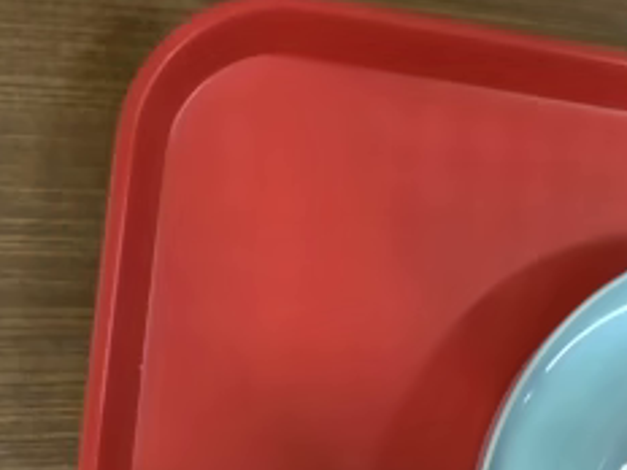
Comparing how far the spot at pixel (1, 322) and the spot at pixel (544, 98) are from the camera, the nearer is the spot at pixel (1, 322).
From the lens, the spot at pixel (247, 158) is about 25.7 cm away.
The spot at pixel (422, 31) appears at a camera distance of 26.3 cm.
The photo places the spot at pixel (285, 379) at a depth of 25.5 cm.
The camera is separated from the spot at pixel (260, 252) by 25.6 cm.
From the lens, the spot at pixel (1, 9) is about 24.4 cm away.
